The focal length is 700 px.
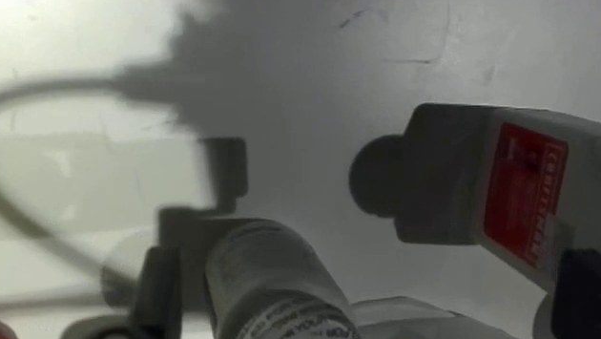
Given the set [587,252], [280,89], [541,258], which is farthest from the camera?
[280,89]

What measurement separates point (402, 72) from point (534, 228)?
0.245 feet

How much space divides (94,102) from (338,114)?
0.091 metres

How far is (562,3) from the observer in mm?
277

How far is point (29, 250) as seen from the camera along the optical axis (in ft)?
0.847

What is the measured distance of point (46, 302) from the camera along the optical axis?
265 millimetres

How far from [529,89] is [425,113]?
0.140 feet

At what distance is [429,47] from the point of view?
0.889ft

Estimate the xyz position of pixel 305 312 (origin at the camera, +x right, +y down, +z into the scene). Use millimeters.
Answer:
(1, 40, 197)

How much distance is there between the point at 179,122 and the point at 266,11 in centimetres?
5.2

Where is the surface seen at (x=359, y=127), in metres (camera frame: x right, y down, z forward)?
(0.022, -0.016, 0.273)

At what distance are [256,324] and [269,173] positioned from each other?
8.3 cm

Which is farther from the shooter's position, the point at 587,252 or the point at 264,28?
the point at 264,28

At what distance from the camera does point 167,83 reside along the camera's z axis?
254 mm

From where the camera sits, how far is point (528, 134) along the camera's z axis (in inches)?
9.99

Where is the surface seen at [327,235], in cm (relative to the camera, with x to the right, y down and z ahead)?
(1.0, 2.6, 28.2)

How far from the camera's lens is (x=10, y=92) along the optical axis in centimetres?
24.3

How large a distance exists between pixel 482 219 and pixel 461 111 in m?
0.043

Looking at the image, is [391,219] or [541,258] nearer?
[541,258]

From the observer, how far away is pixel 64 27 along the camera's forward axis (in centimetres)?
24.1

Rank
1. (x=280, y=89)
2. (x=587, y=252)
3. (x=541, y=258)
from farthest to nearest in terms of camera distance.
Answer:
(x=280, y=89) > (x=541, y=258) > (x=587, y=252)

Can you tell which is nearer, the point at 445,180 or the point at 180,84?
the point at 180,84

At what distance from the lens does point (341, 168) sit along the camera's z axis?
0.905 feet
